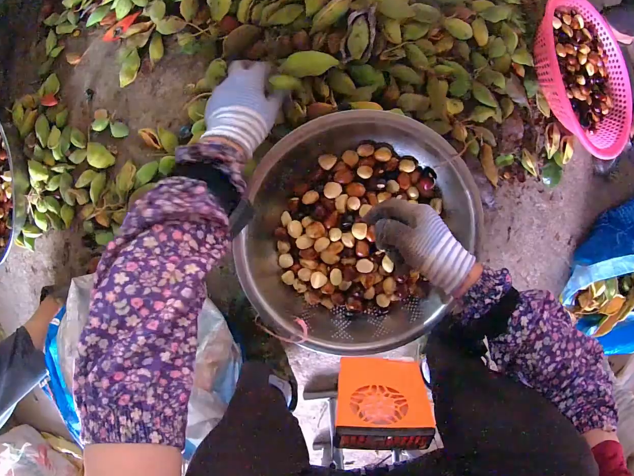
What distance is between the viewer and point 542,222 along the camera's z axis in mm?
523

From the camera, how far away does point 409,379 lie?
0.277 metres

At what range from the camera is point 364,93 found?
1.353 ft

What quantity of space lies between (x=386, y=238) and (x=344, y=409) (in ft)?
0.623

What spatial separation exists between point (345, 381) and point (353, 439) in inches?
2.68

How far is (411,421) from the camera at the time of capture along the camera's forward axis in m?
0.222

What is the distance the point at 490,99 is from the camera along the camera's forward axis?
0.433 meters

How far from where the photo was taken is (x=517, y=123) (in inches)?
17.72

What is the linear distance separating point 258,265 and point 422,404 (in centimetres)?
31.8

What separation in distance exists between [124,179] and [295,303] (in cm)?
35.3

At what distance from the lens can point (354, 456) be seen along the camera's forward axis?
0.685 m

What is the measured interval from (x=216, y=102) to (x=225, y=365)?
38.8 cm

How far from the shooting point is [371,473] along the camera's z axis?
38.5 cm

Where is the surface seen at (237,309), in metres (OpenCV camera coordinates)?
(-0.135, 0.121, 0.514)

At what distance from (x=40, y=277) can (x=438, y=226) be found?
2.615 ft

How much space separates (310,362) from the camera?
588 mm

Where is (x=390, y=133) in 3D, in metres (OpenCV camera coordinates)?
(0.106, -0.148, 0.421)

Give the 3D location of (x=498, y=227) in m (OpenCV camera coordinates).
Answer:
(0.341, -0.023, 0.519)
